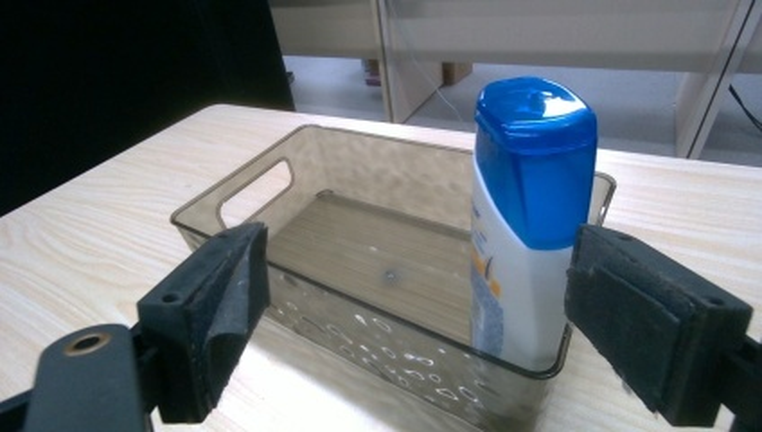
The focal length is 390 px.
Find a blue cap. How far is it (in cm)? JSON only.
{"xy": [538, 123], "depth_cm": 11.5}
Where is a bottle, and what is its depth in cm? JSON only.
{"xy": [536, 148], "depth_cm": 11.4}
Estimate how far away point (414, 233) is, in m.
0.34
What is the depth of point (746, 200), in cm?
32.4
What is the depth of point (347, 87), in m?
2.39
